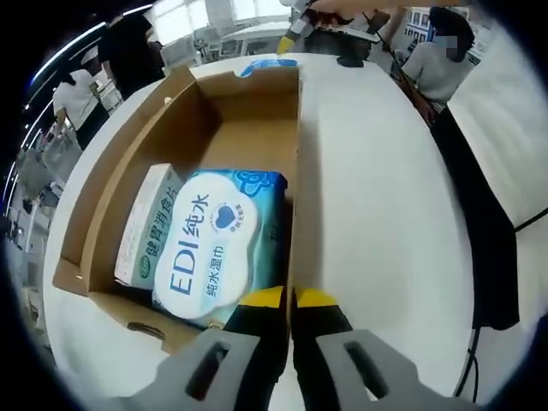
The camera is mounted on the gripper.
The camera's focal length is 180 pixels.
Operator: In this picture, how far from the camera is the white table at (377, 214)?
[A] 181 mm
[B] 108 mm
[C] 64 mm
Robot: [A]
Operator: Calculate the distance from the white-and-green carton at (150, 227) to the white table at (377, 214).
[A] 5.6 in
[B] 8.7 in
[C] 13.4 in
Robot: [B]
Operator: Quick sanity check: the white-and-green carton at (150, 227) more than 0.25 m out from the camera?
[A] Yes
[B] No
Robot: [B]
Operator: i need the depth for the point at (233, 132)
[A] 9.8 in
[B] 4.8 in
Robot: [A]
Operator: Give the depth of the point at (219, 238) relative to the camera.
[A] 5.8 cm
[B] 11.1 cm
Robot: [B]
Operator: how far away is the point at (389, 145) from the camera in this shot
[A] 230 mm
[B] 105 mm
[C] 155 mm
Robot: [A]
